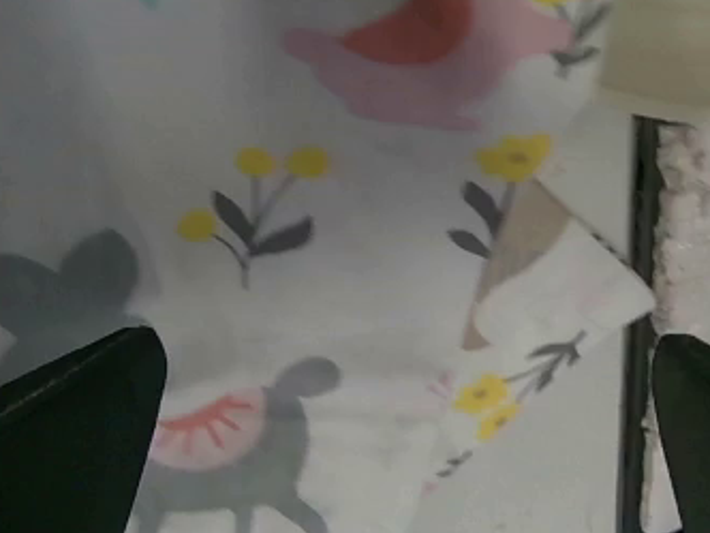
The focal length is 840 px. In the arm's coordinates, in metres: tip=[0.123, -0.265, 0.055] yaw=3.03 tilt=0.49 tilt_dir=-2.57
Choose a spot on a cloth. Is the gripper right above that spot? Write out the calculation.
Cloth: pixel (159, 22)
Spot straight below the gripper: (351, 255)
Error right in the picture ≈ -0.029 m
Error up in the picture ≈ 0.054 m
Picture right, in the arm's axes = (cos(yaw), sin(yaw)) = (cos(3.03), sin(3.03)) = (-0.994, 0.111)
Picture up, in the arm's axes = (-sin(yaw), cos(yaw)) = (-0.111, -0.994)
Move = error right × picture right + error up × picture up = -0.029 × (-0.994, 0.111) + 0.054 × (-0.111, -0.994) = (0.023, -0.057) m
New position = tip + move = (0.123, -0.265) + (0.023, -0.057) = (0.146, -0.322) m
Distance to move = √(0.023² + (-0.057)²) = 0.061 m
Lined up (within 0.02 m)? 0.061 ≥ 0.02, so no
